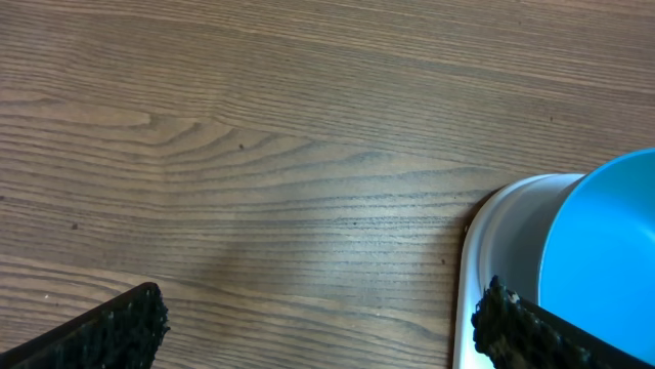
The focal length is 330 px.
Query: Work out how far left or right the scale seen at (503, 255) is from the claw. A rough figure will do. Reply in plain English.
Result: Looks like 104 millimetres right.
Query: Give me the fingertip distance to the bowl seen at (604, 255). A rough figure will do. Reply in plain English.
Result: About 216 millimetres from the bowl seen at (604, 255).
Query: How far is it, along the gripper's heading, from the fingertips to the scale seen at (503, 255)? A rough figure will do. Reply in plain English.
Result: 87 millimetres or so.
